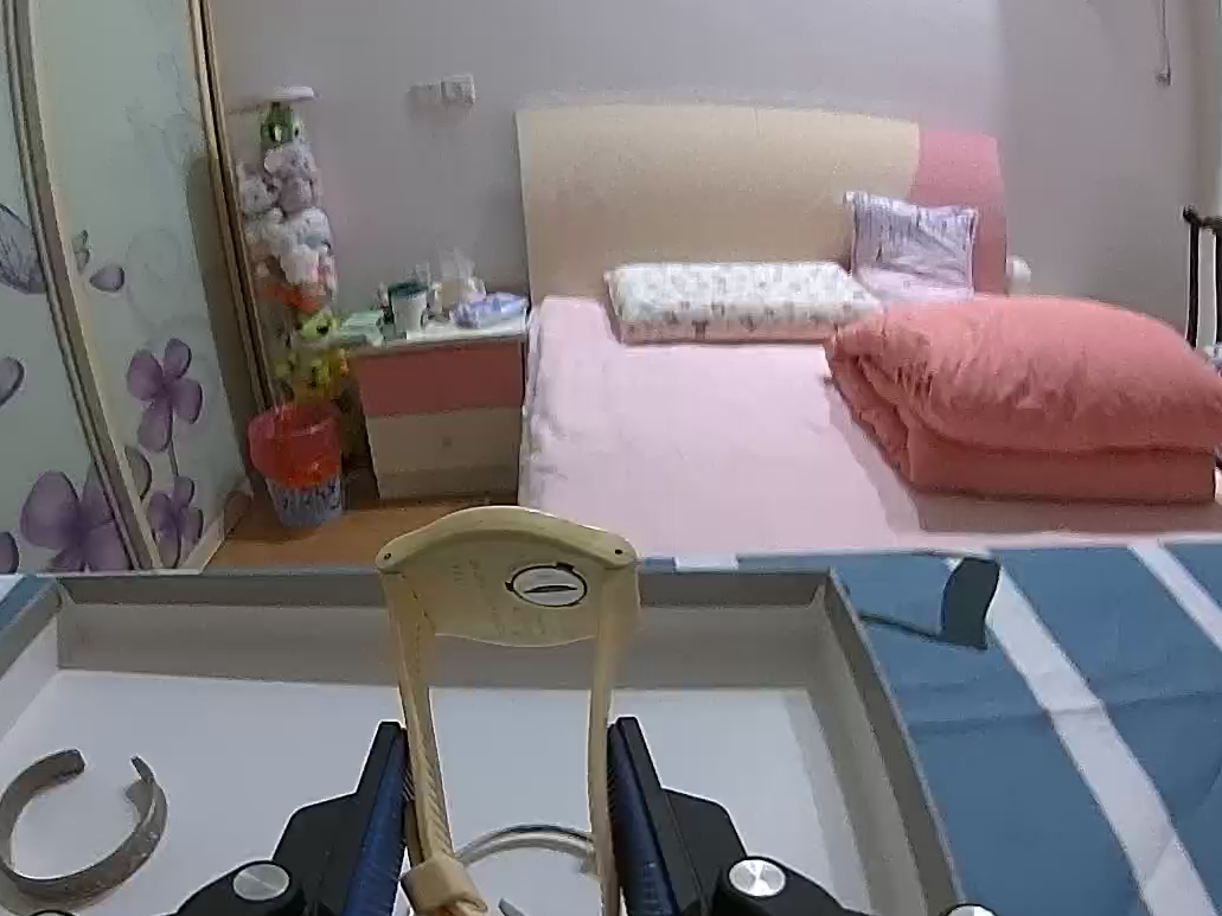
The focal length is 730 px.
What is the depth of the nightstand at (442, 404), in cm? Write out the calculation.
True span ≈ 46.4 cm
Endpoints: (437, 324), (448, 493)
Span in the image = √((448 - 437)² + (493 - 324)²) = 169 px
Depth = focal length · true span / span in the image = 730 · 46.4 / 169 = 200.4 cm
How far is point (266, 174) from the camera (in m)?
1.71
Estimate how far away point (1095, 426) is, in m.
0.82
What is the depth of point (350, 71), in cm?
173.1
